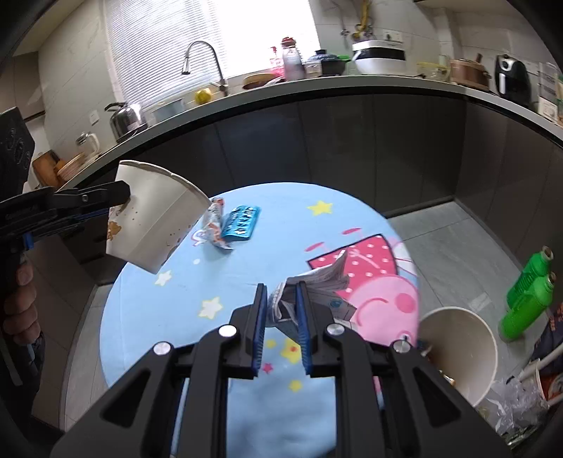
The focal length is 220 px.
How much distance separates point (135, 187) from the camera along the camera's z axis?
14.0cm

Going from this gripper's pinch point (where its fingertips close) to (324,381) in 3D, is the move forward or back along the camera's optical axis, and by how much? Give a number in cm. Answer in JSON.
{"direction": "forward", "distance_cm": 5.1}

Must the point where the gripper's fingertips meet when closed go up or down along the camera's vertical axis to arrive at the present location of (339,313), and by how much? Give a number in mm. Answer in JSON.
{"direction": "down", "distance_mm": 23}

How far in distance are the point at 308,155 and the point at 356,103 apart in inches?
12.57

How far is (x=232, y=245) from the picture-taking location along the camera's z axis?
0.381m

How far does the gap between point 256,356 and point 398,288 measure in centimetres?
23.7

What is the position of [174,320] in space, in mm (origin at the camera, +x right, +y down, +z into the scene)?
(-161, 127, 275)

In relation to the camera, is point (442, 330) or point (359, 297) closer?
point (359, 297)

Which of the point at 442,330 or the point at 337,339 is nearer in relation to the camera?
the point at 337,339

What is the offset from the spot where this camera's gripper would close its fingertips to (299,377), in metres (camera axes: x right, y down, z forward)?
(0.016, 0.112, 0.061)

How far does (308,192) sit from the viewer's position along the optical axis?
1.516 ft

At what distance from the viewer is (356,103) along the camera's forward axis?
756 mm

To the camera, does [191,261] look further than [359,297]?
Yes

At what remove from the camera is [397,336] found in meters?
0.197

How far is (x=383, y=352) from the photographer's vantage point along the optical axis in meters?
0.068

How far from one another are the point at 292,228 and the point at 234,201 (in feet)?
0.639

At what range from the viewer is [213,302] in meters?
0.290

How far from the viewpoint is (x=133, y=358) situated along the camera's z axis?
0.222 metres

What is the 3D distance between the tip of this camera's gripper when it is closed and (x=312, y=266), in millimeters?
181

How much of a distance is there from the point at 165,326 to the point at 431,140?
132.2cm

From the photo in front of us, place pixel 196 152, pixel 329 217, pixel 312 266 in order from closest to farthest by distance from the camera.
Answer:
pixel 312 266, pixel 329 217, pixel 196 152

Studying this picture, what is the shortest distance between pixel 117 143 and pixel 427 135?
1.769m

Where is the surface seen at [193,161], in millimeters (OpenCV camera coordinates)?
(-382, -314, 829)

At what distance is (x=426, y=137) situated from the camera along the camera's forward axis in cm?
86.8

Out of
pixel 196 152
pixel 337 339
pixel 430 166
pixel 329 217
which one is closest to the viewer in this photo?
pixel 337 339

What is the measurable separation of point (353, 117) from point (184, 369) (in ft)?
3.209

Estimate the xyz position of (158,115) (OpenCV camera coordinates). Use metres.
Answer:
(-0.785, -0.753, 1.041)
